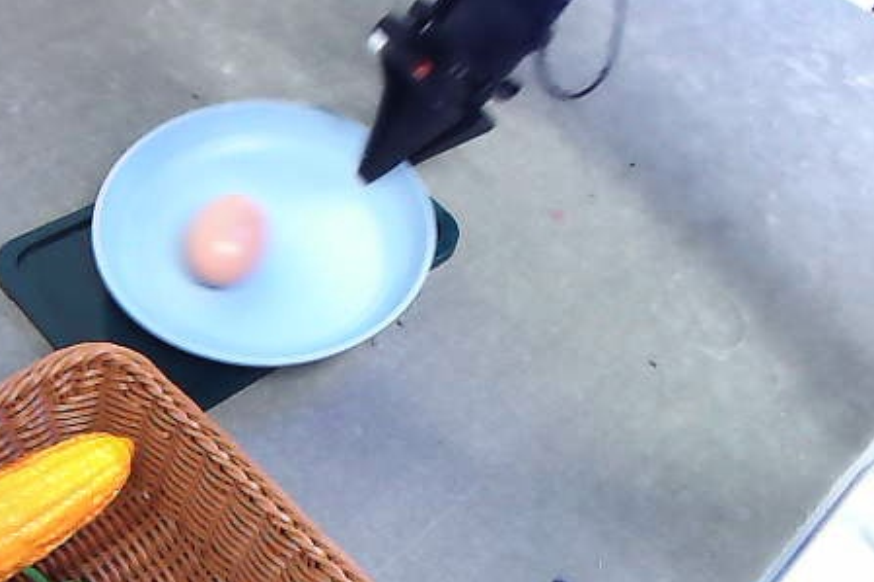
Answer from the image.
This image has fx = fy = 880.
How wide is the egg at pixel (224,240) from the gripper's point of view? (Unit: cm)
A gripper closing on the egg at pixel (224,240) needs an opening of about 5.0 cm.
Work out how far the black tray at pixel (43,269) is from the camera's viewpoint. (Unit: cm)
From where the picture was taken, the black tray at pixel (43,269) is about 55.0 cm away.
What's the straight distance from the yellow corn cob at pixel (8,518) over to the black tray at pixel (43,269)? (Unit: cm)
As the crow flies, the yellow corn cob at pixel (8,518) to the black tray at pixel (43,269) is 20.4 cm.
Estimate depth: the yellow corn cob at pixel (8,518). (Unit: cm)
The depth of the yellow corn cob at pixel (8,518) is 40.1 cm.
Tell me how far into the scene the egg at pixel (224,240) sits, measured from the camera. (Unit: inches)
From the lens, the egg at pixel (224,240) is about 21.8 in away.
